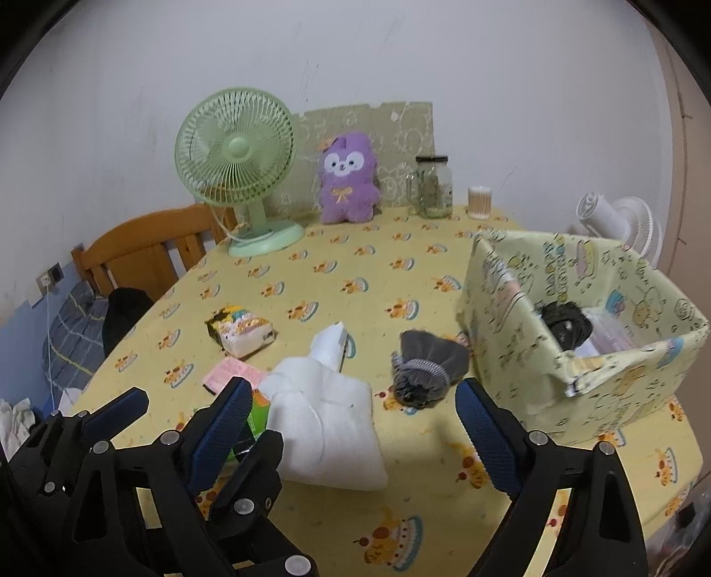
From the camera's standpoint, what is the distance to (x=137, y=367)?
264 mm

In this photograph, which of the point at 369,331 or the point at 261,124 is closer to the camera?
the point at 369,331

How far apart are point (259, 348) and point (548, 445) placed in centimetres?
26.9

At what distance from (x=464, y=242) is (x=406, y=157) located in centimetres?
31.3

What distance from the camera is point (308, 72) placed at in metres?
0.48

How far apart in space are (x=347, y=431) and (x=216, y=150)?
1.463 ft

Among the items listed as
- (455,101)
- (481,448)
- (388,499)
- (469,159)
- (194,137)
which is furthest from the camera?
(469,159)

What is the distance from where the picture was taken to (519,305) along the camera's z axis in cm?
12.8

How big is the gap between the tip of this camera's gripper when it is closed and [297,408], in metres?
0.05

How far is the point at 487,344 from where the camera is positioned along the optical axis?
0.17 m

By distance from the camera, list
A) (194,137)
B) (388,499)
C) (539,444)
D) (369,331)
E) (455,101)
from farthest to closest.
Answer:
(455,101) → (194,137) → (369,331) → (388,499) → (539,444)

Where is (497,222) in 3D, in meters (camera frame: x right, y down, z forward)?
(0.316, -0.183, 0.524)

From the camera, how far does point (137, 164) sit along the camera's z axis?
598 mm

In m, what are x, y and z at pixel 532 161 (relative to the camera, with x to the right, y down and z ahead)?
(0.489, -0.395, 0.555)

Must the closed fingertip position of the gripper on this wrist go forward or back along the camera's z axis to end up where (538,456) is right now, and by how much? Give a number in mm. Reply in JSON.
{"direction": "back", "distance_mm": 71}

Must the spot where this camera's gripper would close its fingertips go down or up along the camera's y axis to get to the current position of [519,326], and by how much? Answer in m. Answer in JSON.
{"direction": "up", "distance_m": 0.026}

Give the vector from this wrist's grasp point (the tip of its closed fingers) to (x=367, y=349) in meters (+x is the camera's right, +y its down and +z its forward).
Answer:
(0.012, 0.006, 0.129)

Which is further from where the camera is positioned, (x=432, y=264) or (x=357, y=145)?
(x=357, y=145)

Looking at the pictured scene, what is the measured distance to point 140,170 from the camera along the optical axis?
0.61 metres

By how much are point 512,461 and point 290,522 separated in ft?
0.46

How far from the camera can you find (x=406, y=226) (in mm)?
545

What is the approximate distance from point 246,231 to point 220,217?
20.7 cm

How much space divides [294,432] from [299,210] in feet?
2.17

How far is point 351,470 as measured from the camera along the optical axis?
0.438 feet

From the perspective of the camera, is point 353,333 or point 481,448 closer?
point 481,448

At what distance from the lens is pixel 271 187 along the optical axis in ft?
1.50

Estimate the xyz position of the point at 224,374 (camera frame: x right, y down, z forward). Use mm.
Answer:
(-122, 66, 235)
